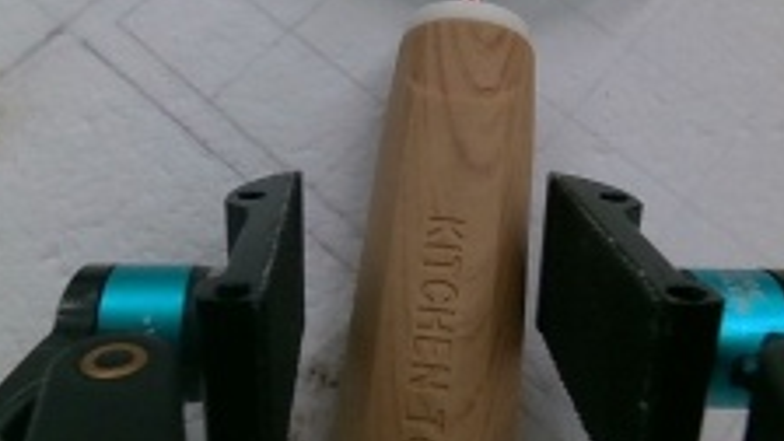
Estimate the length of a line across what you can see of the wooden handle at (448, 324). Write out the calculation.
Actual span: about 2.1 cm
Endpoints: (354, 315), (518, 332)
Span in pixels = sqrt((518 - 354)^2 + (332 - 315)^2) = 165 px
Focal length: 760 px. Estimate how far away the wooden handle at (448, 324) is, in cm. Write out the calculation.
Distance from the camera = focal length * actual span / span in pixels = 760 * 2.1 / 165 = 9.7 cm
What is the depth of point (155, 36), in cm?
13.5
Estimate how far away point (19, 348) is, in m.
0.112
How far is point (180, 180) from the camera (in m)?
0.124
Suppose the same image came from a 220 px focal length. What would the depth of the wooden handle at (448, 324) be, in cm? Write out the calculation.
Distance from the camera = focal length * actual span / span in pixels = 220 * 2.1 / 165 = 2.8 cm
